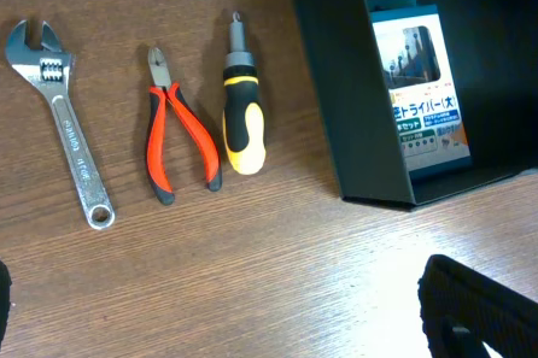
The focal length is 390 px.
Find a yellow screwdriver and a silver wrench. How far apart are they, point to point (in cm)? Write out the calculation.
Yellow screwdriver: at (243, 112), depth ~ 26.8 cm
Silver wrench: at (42, 64), depth ~ 25.9 cm
Gap in the image plane ~ 13.7 cm
Depth gap = 26.8 - 25.9 = 0.9 cm
Straight-line distance = sqrt(gap in the image plane**2 + depth gap**2) = sqrt(13.7**2 + 0.9**2) = 13.7 cm
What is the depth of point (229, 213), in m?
0.290
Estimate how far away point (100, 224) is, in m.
0.266
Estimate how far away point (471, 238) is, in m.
0.333
